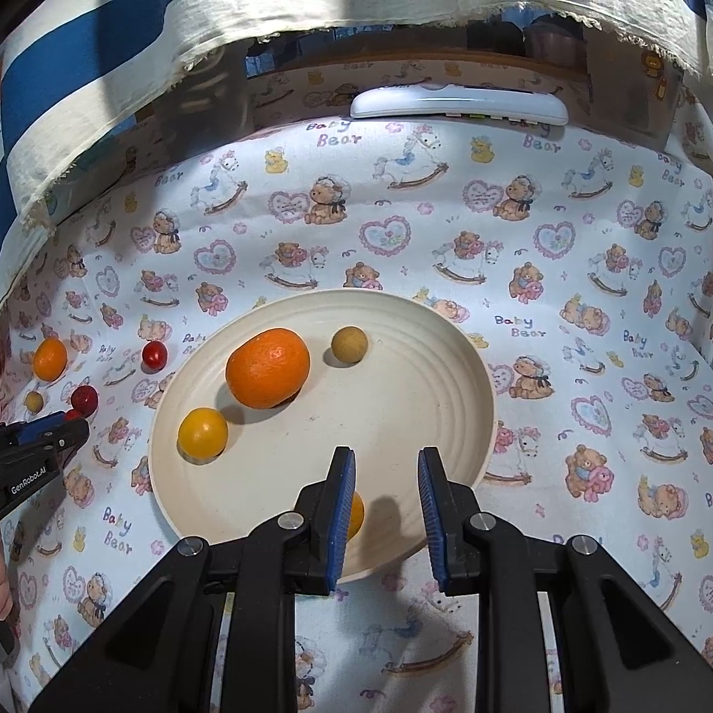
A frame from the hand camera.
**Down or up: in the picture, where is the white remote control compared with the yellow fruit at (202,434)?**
Up

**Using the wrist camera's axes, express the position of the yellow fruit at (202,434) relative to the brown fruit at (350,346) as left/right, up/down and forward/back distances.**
0.077 m to the left, 0.049 m down and 0.045 m back

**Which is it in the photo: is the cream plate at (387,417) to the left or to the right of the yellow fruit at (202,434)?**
Right

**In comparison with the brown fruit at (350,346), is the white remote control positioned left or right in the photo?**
Right

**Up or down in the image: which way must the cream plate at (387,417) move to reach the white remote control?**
Up

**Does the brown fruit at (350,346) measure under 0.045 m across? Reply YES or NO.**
YES

